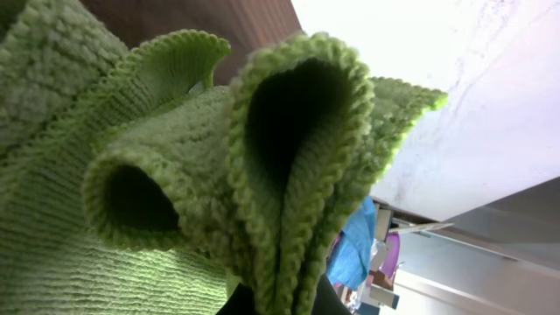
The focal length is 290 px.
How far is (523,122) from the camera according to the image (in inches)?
14.21

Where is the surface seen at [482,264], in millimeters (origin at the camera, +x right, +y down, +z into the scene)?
(1981, 1054, 2778)

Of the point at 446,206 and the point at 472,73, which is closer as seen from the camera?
the point at 472,73

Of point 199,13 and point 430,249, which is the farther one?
point 430,249

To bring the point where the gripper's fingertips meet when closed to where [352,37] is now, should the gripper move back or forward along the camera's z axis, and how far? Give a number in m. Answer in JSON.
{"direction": "forward", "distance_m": 0.195}

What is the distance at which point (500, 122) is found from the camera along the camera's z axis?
1.235 feet

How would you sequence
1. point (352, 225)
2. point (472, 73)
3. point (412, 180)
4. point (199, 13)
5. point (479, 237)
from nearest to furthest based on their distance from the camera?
point (199, 13) → point (472, 73) → point (352, 225) → point (412, 180) → point (479, 237)

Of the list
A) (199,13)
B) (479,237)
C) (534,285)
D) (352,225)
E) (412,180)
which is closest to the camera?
(199,13)

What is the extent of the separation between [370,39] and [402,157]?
16.13 inches

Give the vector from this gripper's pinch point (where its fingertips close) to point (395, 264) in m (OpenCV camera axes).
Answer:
(0.735, 0.659, 1.743)

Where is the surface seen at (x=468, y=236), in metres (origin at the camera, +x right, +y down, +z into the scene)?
(1.378, 0.581, 2.080)

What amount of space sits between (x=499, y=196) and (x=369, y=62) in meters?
0.627

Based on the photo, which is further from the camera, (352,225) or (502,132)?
(352,225)

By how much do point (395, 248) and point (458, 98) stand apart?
169.9 cm

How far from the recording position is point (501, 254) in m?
1.968

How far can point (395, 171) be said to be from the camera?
2.538 feet

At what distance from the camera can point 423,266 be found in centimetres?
295.0

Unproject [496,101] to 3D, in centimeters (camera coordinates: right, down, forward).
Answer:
(25.6, -6.8, 33.5)

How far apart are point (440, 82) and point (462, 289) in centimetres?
326.2

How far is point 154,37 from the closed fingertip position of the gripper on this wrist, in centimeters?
10.3

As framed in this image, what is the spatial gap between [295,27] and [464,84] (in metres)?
0.214

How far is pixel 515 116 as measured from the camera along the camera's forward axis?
353 mm

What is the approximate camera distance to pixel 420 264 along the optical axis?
9.716 ft

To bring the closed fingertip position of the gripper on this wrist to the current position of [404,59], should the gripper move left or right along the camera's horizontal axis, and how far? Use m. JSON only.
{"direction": "right", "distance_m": 0.134}

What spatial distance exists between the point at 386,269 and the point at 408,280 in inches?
58.54

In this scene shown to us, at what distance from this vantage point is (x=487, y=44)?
25.5 centimetres

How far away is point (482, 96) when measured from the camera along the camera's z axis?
33.3 centimetres
